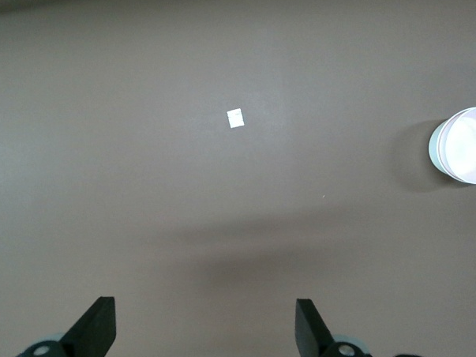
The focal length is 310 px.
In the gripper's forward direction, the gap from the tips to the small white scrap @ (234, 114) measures 15.4 inches.
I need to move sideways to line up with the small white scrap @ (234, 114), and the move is 1.0 inches to the right.
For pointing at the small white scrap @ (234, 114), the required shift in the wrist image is up.
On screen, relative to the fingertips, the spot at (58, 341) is lower.
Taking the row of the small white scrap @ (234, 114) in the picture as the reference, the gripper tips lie below it.
